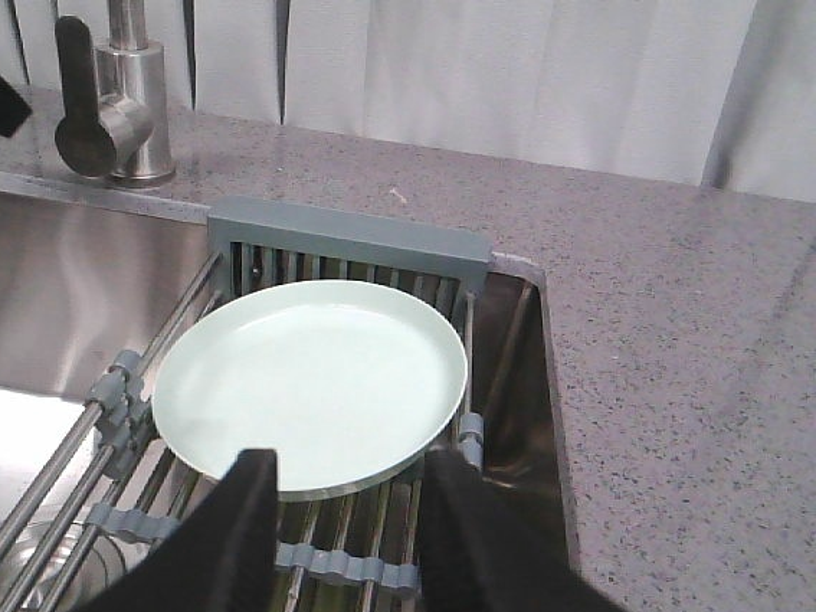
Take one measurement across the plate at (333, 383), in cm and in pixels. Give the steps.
True size ≈ 17.8 cm
Opposite edges: (159, 428), (464, 351)
Size in pixels = √((464 - 159)² + (428 - 351)²) = 315 px
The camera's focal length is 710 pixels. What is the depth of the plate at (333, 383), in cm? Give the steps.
Depth = focal length · true size / size in pixels = 710 · 17.8 / 315 = 40.1 cm
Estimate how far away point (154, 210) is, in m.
0.51
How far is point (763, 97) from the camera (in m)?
0.57
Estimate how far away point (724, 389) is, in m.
0.38
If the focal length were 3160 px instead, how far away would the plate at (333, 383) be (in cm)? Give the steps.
Depth = focal length · true size / size in pixels = 3160 · 17.8 / 315 = 178.6 cm
